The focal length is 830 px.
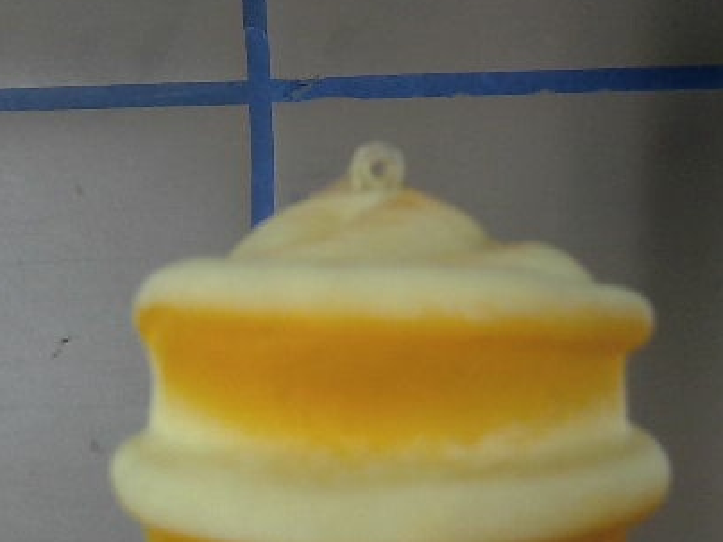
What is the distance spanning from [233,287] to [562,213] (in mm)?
258

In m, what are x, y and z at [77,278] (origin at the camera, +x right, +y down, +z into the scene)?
(-0.128, 0.003, 0.370)

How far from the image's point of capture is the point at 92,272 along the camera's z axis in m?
0.369

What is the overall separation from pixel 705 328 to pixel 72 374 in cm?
28.9

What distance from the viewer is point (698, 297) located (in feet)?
1.254

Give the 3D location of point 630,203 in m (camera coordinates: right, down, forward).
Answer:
(0.118, -0.030, 0.371)

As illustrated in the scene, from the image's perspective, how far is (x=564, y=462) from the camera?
0.116 m

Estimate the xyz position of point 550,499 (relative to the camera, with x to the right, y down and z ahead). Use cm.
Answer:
(2.4, 2.9, 10.8)

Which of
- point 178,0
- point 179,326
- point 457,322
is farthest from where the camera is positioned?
point 178,0

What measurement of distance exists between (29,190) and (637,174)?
267 millimetres

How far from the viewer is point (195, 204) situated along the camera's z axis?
36.5 cm

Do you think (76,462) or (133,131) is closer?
(133,131)

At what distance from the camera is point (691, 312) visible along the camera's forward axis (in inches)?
15.10

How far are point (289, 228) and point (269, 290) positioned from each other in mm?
91

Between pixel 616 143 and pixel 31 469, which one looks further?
pixel 31 469

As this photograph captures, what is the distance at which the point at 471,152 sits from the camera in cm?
36.4

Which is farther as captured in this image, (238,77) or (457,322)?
(238,77)

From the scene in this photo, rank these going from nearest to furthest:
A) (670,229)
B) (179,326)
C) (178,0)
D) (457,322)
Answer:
1. (457,322)
2. (179,326)
3. (178,0)
4. (670,229)

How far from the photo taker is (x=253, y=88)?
35.5 centimetres

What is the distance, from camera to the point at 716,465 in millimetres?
400

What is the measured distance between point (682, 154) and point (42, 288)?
29.0cm

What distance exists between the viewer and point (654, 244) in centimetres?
37.6
